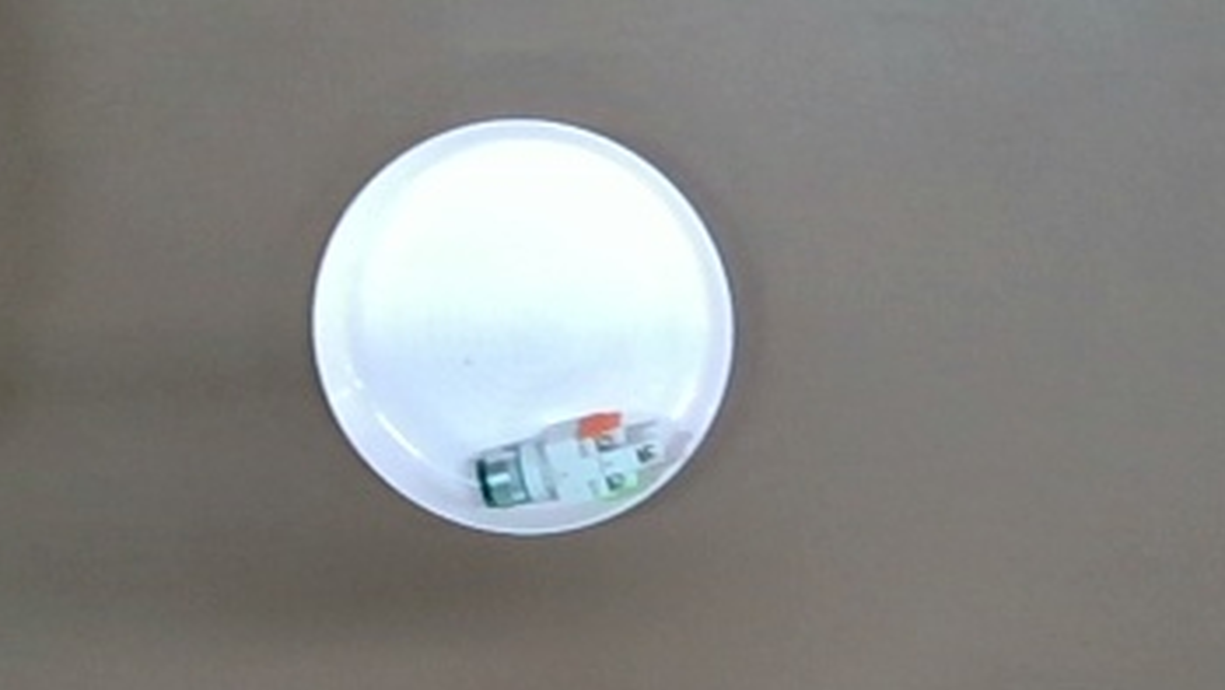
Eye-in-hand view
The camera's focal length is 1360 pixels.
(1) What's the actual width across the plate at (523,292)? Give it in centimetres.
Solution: 18.5 cm
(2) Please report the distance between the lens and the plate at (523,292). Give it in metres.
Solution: 0.608 m
